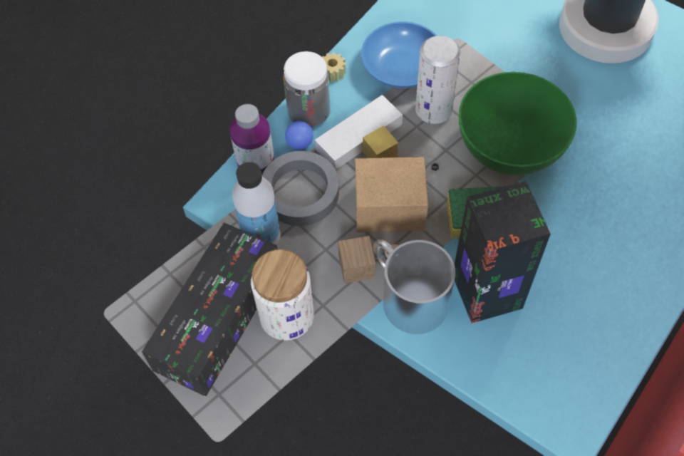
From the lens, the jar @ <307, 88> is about 121cm away.
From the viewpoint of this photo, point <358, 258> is 114cm away.
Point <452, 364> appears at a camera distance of 111cm.
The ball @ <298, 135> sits 124cm from the camera.
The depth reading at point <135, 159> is 211cm.
